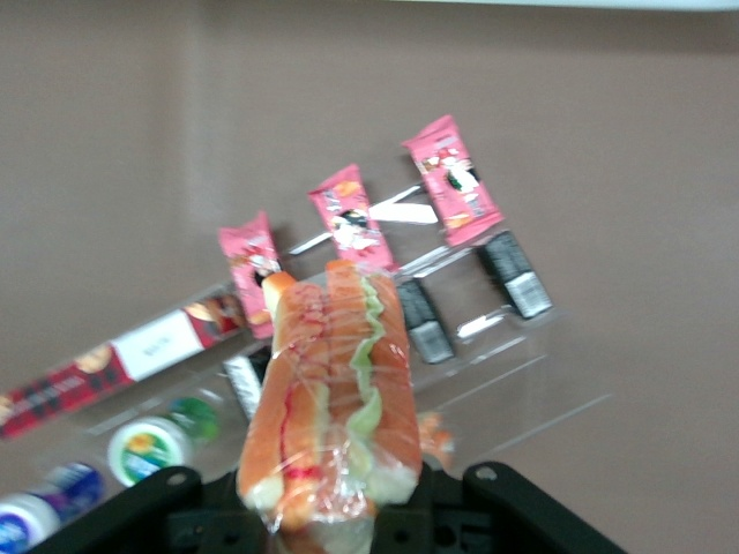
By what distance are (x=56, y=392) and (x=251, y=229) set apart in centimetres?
23.7

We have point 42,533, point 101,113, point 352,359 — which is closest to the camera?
point 352,359

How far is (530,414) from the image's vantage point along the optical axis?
49.9 centimetres

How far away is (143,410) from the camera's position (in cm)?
51.5

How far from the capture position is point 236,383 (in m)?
0.371

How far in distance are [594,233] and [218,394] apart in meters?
0.461

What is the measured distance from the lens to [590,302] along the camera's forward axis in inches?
19.49

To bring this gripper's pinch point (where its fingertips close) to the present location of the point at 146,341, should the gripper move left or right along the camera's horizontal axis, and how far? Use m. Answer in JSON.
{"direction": "left", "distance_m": 0.200}

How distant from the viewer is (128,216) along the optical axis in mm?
525

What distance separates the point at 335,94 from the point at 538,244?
0.944ft

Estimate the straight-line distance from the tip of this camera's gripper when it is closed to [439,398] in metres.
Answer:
0.368

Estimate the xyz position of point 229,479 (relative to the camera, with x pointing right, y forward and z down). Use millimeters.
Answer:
(-35, 106, 48)

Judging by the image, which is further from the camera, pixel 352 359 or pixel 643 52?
pixel 643 52

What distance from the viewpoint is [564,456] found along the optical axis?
49.8 centimetres

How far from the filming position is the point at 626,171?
0.492 m

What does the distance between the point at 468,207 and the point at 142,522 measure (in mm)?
388

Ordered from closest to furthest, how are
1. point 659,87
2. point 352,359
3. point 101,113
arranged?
point 352,359
point 659,87
point 101,113

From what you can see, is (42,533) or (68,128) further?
(68,128)

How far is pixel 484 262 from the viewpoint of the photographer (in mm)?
372

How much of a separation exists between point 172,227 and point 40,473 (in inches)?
13.33

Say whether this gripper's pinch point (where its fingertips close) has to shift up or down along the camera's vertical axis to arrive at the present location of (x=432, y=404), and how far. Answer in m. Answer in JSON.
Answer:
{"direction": "down", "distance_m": 0.091}

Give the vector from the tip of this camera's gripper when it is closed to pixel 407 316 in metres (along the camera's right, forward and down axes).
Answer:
(0.036, 0.206, -0.022)

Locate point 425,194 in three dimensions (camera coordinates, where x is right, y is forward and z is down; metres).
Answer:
(0.057, 0.503, -0.094)

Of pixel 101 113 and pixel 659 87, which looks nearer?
pixel 659 87

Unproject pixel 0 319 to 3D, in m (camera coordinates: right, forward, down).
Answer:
(-0.454, 0.535, 0.050)

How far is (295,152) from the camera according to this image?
1.684 feet

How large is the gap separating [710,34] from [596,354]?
374 millimetres
